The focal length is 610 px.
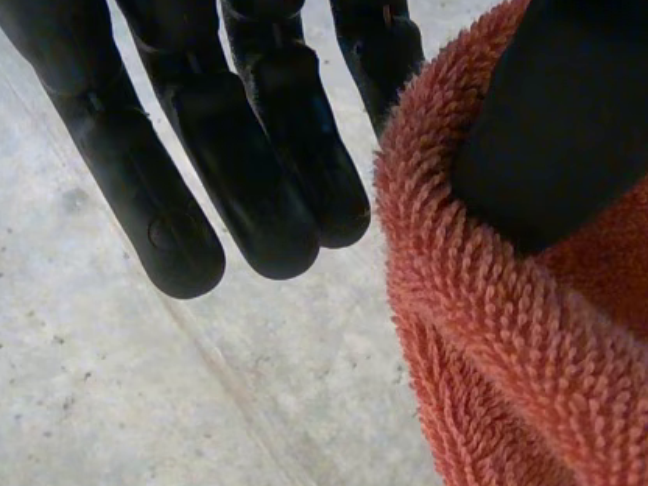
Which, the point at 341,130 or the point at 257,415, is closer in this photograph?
the point at 257,415

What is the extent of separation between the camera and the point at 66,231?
2.852 feet

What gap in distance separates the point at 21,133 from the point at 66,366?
1.351ft

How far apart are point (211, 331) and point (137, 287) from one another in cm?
11.9

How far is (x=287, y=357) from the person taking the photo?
2.570ft

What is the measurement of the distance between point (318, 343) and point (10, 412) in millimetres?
377

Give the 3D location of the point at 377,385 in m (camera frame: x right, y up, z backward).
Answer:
(0.069, -0.182, -0.771)

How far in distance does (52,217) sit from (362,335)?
0.468 m

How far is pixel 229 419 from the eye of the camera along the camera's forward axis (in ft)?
2.404

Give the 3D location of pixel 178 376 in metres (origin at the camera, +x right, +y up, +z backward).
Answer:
(-0.181, -0.166, -0.759)

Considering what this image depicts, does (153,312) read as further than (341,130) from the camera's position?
No

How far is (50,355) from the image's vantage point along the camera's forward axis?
763 mm

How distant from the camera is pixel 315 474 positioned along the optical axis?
702 millimetres

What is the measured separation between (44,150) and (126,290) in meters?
0.290

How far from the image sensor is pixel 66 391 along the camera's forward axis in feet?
2.422

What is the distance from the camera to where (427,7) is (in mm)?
1212

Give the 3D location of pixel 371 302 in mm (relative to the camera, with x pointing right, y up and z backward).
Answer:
(66, -83, -839)

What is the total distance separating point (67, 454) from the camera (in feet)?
2.284

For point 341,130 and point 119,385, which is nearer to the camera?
point 119,385

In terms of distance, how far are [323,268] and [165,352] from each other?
241 millimetres

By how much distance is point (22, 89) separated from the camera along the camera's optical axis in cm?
101.9
